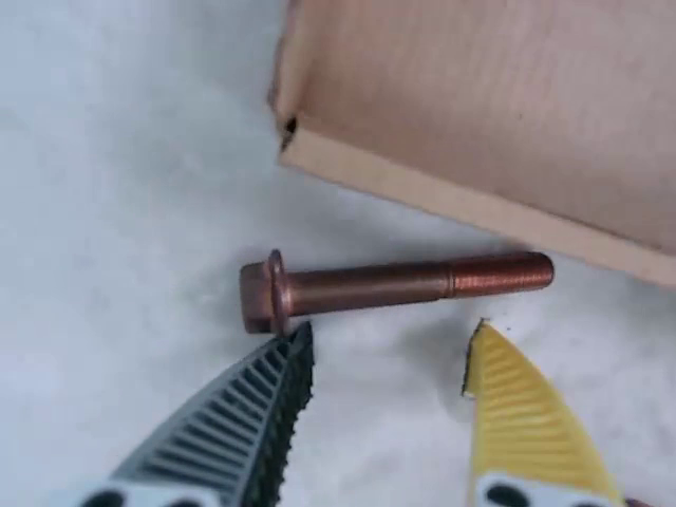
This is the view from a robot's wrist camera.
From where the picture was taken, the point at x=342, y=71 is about 12 cm away.
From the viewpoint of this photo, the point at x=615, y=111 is 13 cm away.
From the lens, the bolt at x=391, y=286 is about 12 cm away.
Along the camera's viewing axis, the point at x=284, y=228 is 12 cm out.
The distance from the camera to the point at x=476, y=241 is 13 cm.
